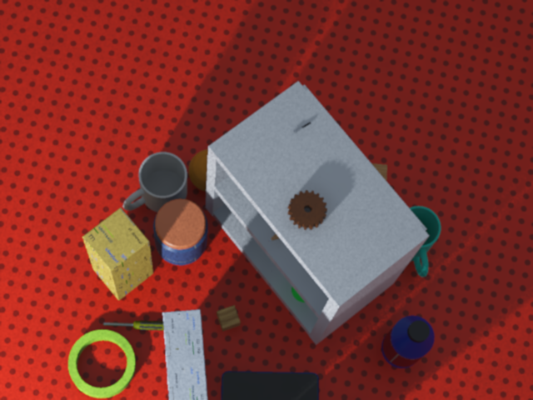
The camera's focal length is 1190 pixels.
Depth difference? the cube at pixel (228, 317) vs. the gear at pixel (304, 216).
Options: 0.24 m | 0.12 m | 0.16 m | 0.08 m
0.24 m
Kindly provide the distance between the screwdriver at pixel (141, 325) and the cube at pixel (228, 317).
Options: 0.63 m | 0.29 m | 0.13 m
0.13 m
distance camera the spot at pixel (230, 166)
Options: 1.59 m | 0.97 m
1.59 m
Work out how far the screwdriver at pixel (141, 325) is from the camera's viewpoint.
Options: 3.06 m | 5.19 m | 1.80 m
1.80 m
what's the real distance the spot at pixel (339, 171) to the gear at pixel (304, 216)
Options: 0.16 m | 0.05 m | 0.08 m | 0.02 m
0.08 m
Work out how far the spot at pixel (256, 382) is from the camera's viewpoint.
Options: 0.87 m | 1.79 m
1.79 m
